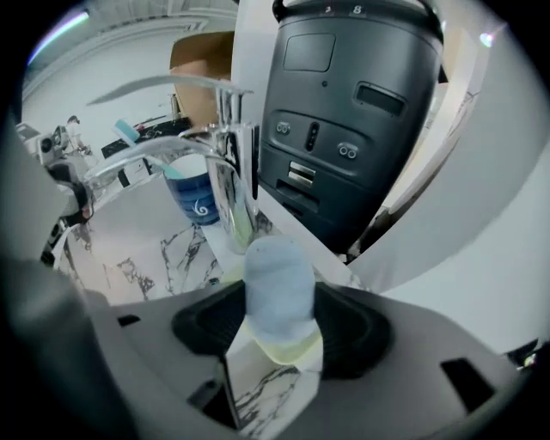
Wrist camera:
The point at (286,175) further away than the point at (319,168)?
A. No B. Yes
B
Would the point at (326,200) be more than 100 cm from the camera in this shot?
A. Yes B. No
B
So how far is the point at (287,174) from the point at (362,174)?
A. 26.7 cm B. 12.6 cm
A
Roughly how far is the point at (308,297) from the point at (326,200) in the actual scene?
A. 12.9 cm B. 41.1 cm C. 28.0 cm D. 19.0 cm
B
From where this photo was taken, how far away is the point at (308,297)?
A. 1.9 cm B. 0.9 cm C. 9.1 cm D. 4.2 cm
C
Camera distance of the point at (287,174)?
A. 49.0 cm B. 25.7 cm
A
